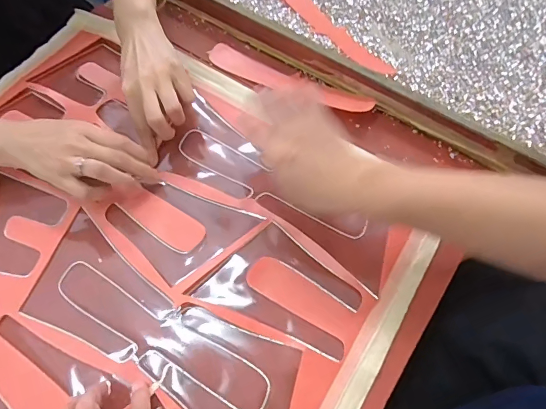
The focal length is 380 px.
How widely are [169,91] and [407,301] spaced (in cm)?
32.7

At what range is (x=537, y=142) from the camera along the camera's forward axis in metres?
0.440

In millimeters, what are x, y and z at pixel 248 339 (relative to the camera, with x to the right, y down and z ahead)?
(-23, 127, 361)

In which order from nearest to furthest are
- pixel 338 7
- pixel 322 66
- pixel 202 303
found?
pixel 202 303 → pixel 322 66 → pixel 338 7

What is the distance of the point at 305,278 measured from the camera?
0.389 meters

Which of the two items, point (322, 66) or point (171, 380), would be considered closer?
point (171, 380)

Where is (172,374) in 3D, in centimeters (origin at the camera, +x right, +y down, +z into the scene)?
(-9.1, 15.5, 34.9)

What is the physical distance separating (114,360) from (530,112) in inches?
20.69

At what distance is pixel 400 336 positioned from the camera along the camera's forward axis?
359 mm

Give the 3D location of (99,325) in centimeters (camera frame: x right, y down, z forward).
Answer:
(-16.7, 11.6, 37.0)

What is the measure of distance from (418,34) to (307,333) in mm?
416

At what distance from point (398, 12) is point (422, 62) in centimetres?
9.7

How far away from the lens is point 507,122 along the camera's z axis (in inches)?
17.69

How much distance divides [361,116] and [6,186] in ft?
1.400

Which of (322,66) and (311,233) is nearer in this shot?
(311,233)

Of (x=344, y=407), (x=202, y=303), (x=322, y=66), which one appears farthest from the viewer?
(x=322, y=66)

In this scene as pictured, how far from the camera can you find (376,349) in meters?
0.353

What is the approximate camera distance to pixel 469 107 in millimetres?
458

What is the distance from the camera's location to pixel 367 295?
0.376 m

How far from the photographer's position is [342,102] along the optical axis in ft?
1.546

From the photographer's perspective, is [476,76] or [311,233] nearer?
[311,233]

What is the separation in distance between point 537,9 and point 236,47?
41.4 centimetres

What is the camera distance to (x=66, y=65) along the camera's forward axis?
51.0 centimetres
